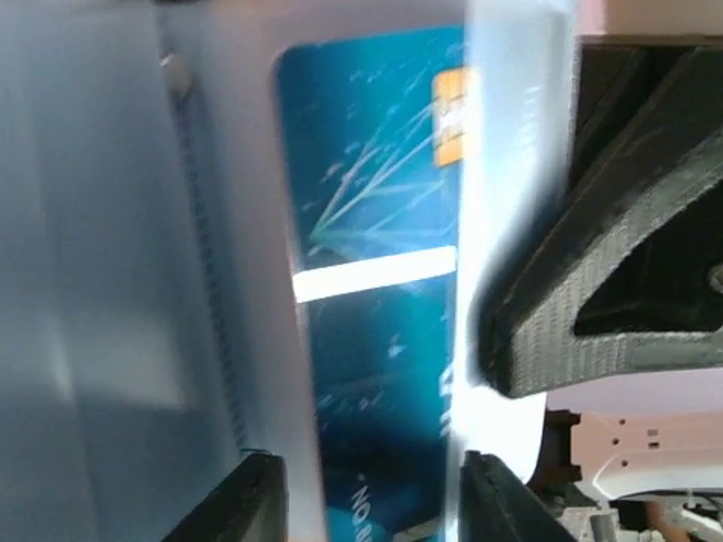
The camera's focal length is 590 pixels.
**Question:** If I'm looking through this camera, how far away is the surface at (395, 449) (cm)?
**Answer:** approximately 8.8 cm

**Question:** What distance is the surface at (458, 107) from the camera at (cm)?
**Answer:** approximately 7.5 cm

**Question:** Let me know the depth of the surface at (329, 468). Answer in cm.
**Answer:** approximately 8.5 cm

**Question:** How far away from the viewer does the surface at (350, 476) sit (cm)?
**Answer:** approximately 8.7 cm

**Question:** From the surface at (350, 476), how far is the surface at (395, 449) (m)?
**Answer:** approximately 0.008 m

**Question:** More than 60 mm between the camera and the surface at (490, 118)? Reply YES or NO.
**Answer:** YES

